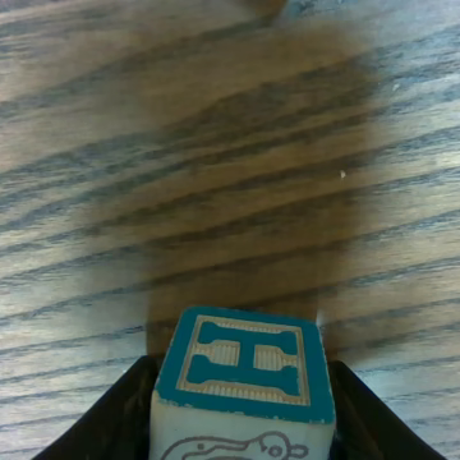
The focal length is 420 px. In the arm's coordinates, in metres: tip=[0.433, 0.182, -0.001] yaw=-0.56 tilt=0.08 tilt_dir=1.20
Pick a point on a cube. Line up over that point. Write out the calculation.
Cube: at (243, 406)
Where the gripper would land: (251, 371)
Error right in the picture ≈ -0.001 m
Error up in the picture ≈ 0.015 m (measured parallel to the ground, though from here the point appears below the landing spot)
Picture right, in the arm's axes = (cos(yaw), sin(yaw)) = (cos(-0.56), sin(-0.56)) = (0.847, -0.531)
Picture up, in the arm's axes = (-sin(yaw), cos(yaw)) = (0.531, 0.847)
Move = error right × picture right + error up × picture up = -0.001 × (0.847, -0.531) + 0.015 × (0.531, 0.847) = (0.007, 0.013) m
Target = tip + move = (0.433, 0.182) + (0.007, 0.013) = (0.440, 0.195) m
Length of the move = √(0.007² + 0.013²) = 0.015 m
Lined up already (within 0.02 m)? 0.015 < 0.02, so yes
